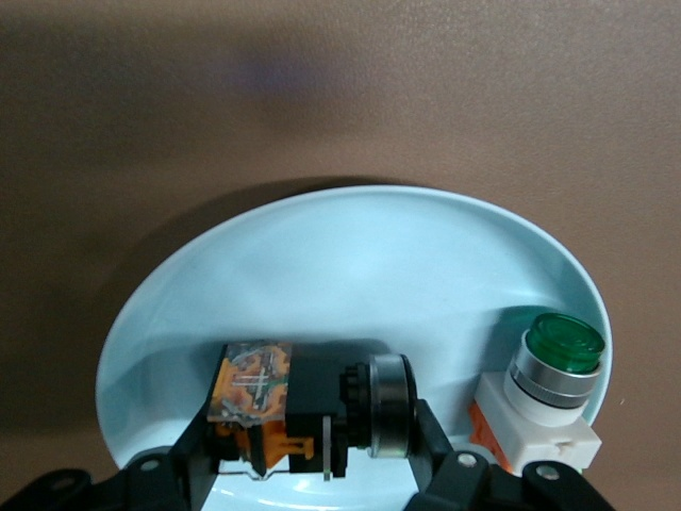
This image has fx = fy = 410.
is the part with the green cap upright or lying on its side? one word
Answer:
upright
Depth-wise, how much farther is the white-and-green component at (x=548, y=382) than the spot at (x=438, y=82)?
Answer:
Taking the spot at (x=438, y=82) as the reference, the white-and-green component at (x=548, y=382) is farther away by 0.9 inches.
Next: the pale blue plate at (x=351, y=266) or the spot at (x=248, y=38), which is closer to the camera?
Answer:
Out of the pale blue plate at (x=351, y=266) and the spot at (x=248, y=38), closest to the camera is the spot at (x=248, y=38).
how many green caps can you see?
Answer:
just one
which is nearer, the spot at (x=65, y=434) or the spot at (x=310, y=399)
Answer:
In the depth comparison of the spot at (x=65, y=434) and the spot at (x=310, y=399), the closer one is the spot at (x=310, y=399).
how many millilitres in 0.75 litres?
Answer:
750 ml
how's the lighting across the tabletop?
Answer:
It's uneven, with the upper left noticeably darker than the right side.
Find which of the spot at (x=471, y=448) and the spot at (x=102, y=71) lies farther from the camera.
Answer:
In terms of distance to the camera, between the spot at (x=471, y=448) and the spot at (x=102, y=71) the larger belongs to the spot at (x=471, y=448).
